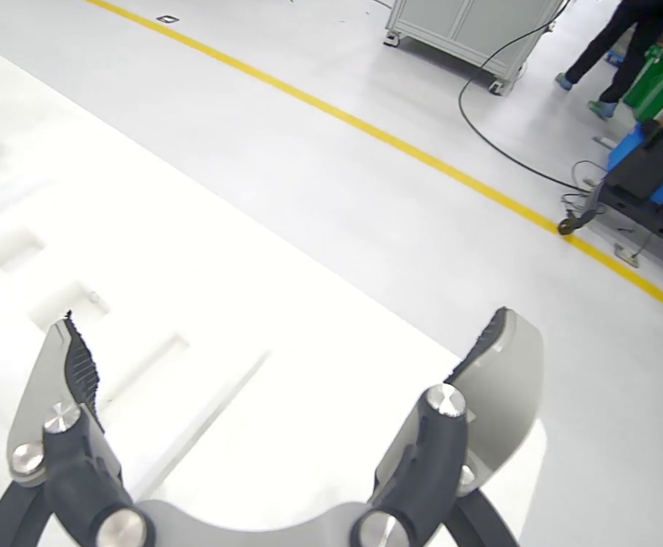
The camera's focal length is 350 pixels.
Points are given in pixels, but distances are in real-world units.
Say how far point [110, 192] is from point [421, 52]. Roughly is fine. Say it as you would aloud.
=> Three thousand sixty-three millimetres
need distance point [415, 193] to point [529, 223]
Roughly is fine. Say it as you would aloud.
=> Five hundred sixty-eight millimetres
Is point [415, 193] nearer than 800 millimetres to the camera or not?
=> No
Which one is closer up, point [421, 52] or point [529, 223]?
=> Point [529, 223]
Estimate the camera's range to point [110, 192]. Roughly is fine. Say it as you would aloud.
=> Three hundred sixty-seven millimetres
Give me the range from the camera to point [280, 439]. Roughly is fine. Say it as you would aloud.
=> Two hundred seventy-two millimetres
